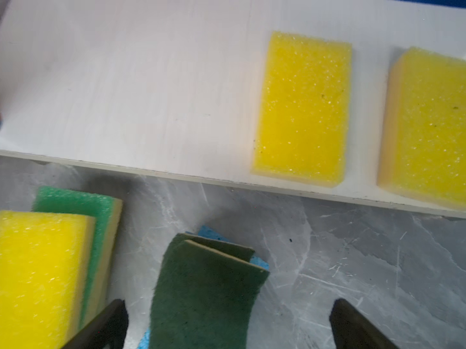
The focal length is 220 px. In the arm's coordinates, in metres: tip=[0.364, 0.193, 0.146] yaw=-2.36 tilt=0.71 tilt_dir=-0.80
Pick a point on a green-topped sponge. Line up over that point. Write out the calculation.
Green-topped sponge: pixel (208, 286)
Going straight down, the gripper lands at: (229, 287)
Error right in the picture ≈ -0.014 m
Error up in the picture ≈ 0.001 m
Picture right, in the arm's axes = (cos(yaw), sin(yaw)) = (cos(-2.36), sin(-2.36)) = (-0.710, -0.704)
Picture up, in the arm's axes = (-sin(yaw), cos(yaw)) = (0.704, -0.710)
Move = error right × picture right + error up × picture up = -0.014 × (-0.710, -0.704) + 0.001 × (0.704, -0.710) = (0.011, 0.009) m
Target = tip + move = (0.364, 0.193) + (0.011, 0.009) = (0.375, 0.202) m
Length of the move = √(0.011² + 0.009²) = 0.014 m
Lined up to begin with (within 0.02 m)? 0.014 < 0.02, so yes
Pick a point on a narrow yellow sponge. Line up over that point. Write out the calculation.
Narrow yellow sponge: pixel (23, 316)
Going straight down, the gripper lands at: (229, 287)
Error right in the picture ≈ -0.148 m
Error up in the picture ≈ -0.020 m
Picture right, in the arm's axes = (cos(yaw), sin(yaw)) = (cos(-2.36), sin(-2.36)) = (-0.710, -0.704)
Picture up, in the arm's axes = (-sin(yaw), cos(yaw)) = (0.704, -0.710)
Move = error right × picture right + error up × picture up = -0.148 × (-0.710, -0.704) + (-0.020) × (0.704, -0.710) = (0.091, 0.118) m
Target = tip + move = (0.364, 0.193) + (0.091, 0.118) = (0.455, 0.311) m
Length of the move = √(0.091² + 0.118²) = 0.149 m
Lined up to begin with (within 0.02 m)? 0.149 ≥ 0.02, so no
